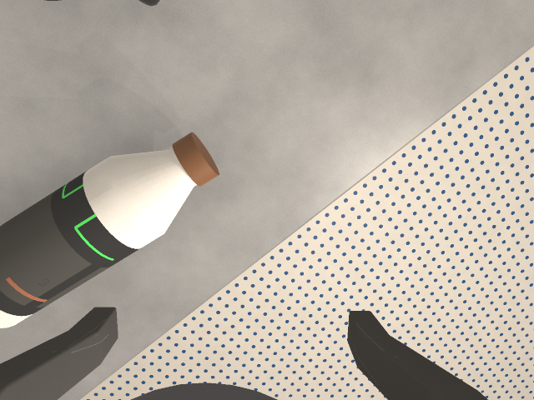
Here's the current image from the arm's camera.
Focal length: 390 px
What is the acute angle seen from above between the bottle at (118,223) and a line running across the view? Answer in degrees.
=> 31°
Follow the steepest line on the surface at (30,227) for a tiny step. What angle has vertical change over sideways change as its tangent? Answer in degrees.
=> 43°
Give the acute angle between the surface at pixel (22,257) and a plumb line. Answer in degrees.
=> 73°
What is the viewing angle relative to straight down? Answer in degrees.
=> 19°
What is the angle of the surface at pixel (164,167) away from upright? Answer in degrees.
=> 51°
